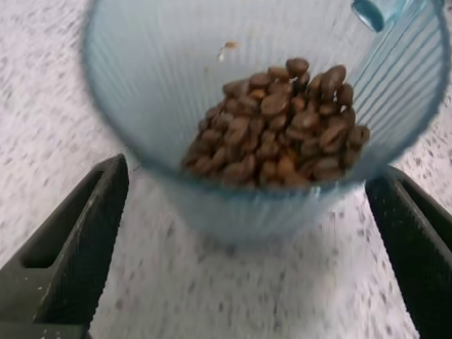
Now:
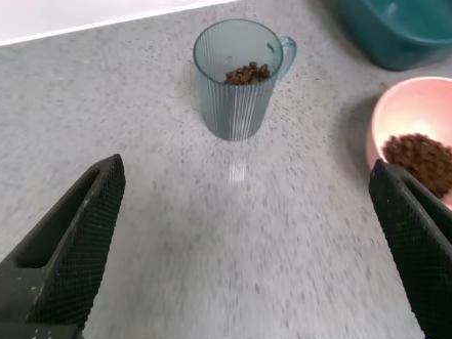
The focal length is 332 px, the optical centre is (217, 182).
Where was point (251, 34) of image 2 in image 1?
out of view
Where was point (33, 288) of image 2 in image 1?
on the gripper
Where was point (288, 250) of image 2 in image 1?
out of view
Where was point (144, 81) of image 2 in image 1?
[47, 100]
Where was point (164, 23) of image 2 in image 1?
out of view
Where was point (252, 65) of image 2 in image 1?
[296, 66]
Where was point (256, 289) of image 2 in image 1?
out of view
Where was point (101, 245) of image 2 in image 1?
on the gripper
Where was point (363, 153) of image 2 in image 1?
out of view
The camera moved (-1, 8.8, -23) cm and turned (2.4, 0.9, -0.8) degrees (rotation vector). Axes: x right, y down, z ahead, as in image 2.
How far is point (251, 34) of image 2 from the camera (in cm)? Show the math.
In image 1: out of view, so can't triangulate
Estimated depth ~ 32.9 cm
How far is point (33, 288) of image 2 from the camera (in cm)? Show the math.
In image 1: it moves with the camera, so can't triangulate
Estimated depth ~ 6.9 cm
